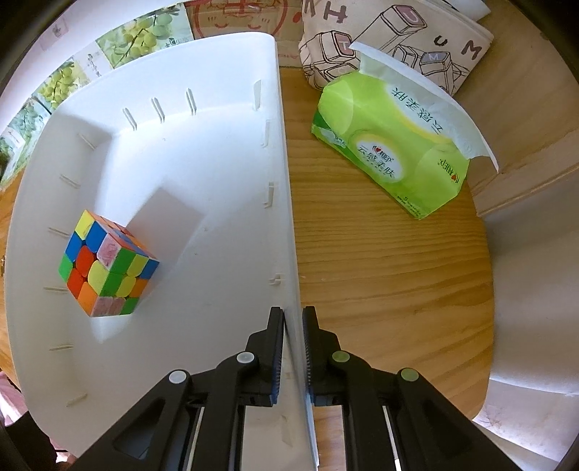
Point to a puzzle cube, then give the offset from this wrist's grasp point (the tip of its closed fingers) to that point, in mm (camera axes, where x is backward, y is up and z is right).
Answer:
(105,265), offset (28, 30, -116)

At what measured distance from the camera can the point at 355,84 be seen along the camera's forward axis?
0.127m

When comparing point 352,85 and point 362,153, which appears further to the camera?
point 362,153

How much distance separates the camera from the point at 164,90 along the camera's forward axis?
0.141 m

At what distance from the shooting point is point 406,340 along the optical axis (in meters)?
0.166

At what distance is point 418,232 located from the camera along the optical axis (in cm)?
18.4

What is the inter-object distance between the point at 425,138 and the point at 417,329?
0.515ft

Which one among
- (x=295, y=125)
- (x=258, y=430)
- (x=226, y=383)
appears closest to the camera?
(x=226, y=383)

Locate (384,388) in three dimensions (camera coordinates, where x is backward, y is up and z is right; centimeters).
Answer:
(-6.4, -4.7, 3.2)

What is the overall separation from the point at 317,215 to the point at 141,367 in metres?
0.199

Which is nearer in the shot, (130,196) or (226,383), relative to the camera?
(226,383)

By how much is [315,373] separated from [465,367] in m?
0.218

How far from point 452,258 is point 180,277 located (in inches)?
9.79

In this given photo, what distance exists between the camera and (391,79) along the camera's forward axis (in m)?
0.120

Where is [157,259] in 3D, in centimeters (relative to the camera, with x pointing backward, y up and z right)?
(-15.5, -0.4, -10.9)

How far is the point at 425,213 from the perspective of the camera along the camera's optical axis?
167 millimetres

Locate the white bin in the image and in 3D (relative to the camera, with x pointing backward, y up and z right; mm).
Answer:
[217, 145], at (-175, 98, -68)

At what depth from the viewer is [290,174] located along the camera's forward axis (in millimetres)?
182

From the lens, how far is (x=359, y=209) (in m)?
0.182
